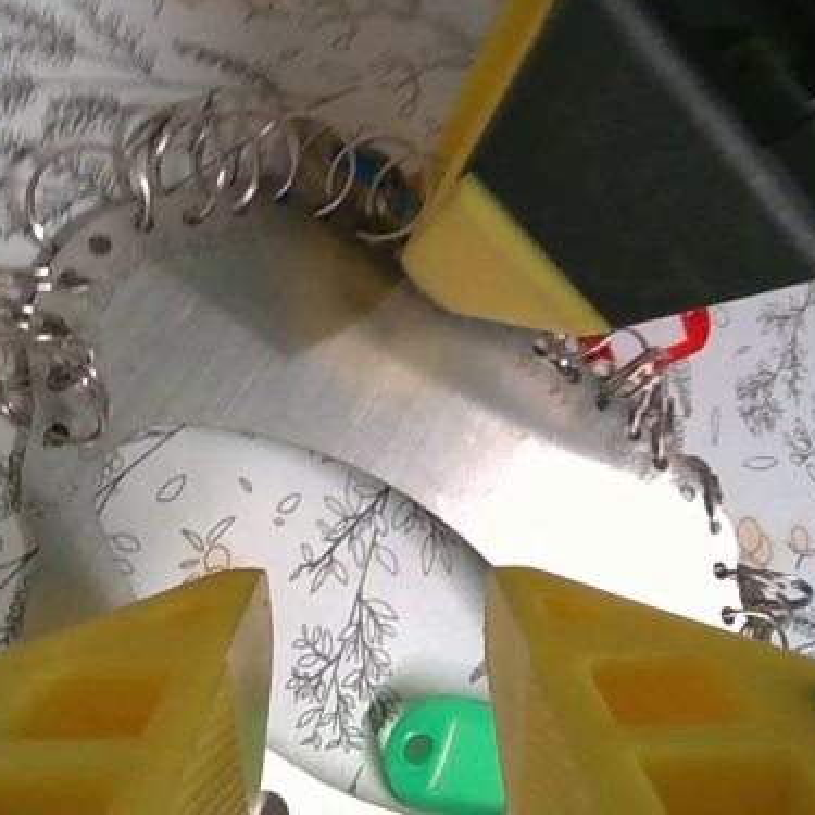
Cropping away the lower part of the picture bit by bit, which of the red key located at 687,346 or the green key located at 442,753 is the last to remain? the red key
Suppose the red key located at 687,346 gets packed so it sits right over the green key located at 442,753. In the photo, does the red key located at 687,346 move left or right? left
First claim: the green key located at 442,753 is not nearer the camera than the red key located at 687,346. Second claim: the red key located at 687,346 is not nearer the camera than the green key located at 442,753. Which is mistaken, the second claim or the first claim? the first claim
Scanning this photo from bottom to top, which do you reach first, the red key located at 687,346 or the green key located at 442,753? the green key
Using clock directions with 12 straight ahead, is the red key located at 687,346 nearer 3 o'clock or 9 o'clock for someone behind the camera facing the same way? 3 o'clock
